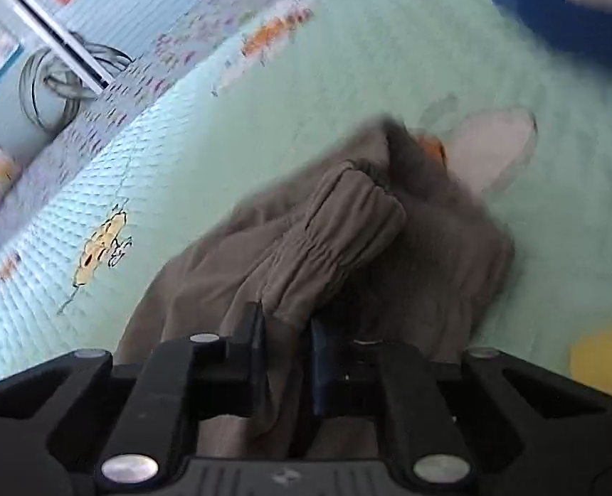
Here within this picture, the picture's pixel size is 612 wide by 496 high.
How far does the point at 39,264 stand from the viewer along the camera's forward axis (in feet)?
2.207

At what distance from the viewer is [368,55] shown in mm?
388

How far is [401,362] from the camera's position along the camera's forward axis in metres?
0.090

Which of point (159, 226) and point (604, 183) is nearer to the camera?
point (604, 183)

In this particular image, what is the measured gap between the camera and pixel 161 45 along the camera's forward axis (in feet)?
4.156

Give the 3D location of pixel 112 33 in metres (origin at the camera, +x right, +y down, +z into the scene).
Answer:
(-0.910, -0.988, 2.232)

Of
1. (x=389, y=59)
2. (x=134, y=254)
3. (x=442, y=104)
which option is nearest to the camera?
(x=442, y=104)

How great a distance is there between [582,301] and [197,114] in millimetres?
506

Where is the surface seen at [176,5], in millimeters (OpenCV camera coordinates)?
(-583, -1086, 2175)

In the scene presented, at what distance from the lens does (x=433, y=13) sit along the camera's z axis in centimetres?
35.9

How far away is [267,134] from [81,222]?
1.155 ft

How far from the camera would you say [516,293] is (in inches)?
7.27

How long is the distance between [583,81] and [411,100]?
0.372 feet

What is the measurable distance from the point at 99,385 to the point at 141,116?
79.5 cm

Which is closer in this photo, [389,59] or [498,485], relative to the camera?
[498,485]

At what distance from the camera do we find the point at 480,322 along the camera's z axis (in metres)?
0.174

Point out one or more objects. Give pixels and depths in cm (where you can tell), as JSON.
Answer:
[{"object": "bedspread", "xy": [359, 25], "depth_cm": 43.8}, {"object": "grey trousers", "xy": [337, 238]}]

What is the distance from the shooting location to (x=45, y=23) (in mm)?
2146
